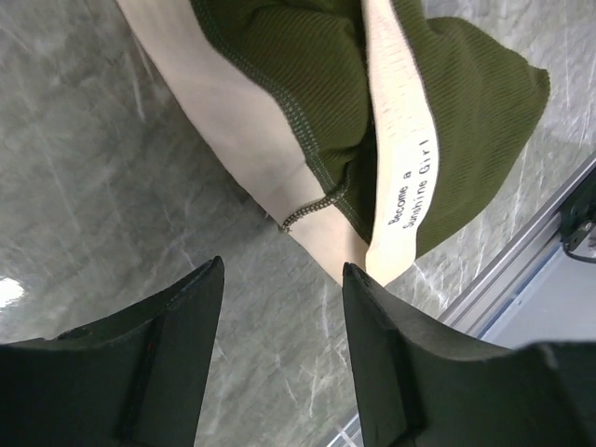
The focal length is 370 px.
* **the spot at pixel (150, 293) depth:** 6.4 in
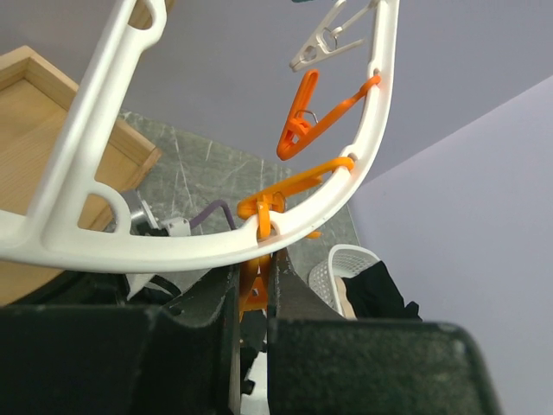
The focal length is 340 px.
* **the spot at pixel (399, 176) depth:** 39.0 in
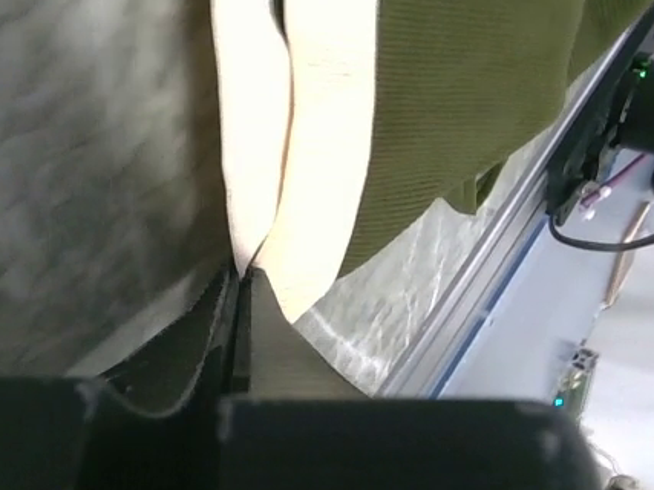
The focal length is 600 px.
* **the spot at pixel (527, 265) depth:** 16.7 in
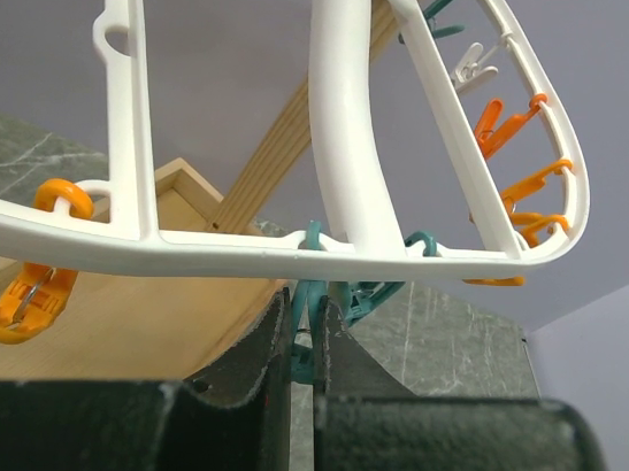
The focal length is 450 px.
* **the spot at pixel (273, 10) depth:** 20.2 in
